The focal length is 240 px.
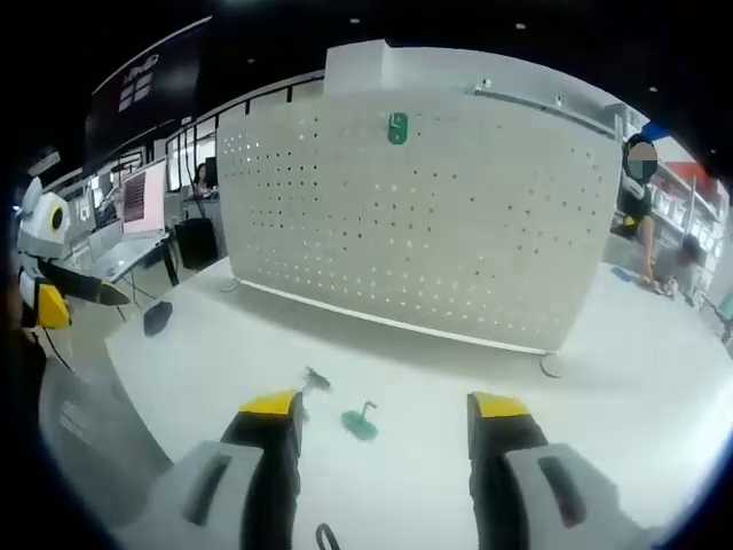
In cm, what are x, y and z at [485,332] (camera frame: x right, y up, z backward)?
(16.9, -8.5, -36.7)

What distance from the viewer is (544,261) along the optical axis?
0.284 meters

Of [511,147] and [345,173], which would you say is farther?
[345,173]

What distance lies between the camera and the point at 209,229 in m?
2.044

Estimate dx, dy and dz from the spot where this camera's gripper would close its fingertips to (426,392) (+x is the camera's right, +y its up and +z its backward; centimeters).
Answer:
(4.7, -9.2, -16.7)

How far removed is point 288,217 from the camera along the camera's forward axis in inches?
15.15

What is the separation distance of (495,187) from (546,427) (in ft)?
1.071

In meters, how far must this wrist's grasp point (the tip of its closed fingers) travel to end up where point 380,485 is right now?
0.160

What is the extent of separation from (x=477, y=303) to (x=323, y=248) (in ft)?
0.851

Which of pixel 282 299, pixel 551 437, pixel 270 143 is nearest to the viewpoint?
pixel 551 437

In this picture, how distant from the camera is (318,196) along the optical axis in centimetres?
34.9

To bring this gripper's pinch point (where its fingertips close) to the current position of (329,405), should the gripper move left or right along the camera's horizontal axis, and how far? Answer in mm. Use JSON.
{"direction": "left", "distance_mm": 77}

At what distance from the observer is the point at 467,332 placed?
0.377 meters

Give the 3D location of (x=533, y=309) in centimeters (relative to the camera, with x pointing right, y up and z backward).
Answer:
(23.3, -4.4, -32.1)

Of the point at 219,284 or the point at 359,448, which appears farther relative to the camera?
the point at 219,284

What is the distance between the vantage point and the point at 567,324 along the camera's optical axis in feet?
1.015

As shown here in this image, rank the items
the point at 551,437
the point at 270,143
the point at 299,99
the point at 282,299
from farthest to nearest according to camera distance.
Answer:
the point at 299,99 → the point at 282,299 → the point at 270,143 → the point at 551,437

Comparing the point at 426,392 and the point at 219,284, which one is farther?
the point at 219,284

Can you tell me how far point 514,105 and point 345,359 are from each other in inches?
16.54

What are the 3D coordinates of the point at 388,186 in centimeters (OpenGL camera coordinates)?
(0.9, 12.9, -31.1)

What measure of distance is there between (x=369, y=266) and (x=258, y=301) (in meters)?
0.254

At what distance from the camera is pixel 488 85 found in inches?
55.59

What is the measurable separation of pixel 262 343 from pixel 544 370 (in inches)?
18.30

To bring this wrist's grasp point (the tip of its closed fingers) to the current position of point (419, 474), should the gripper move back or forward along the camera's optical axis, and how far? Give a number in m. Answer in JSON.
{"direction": "forward", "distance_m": 0.064}

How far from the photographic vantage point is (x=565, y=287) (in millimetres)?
287

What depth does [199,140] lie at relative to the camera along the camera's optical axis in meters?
3.677

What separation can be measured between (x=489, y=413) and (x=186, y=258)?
2.962 meters
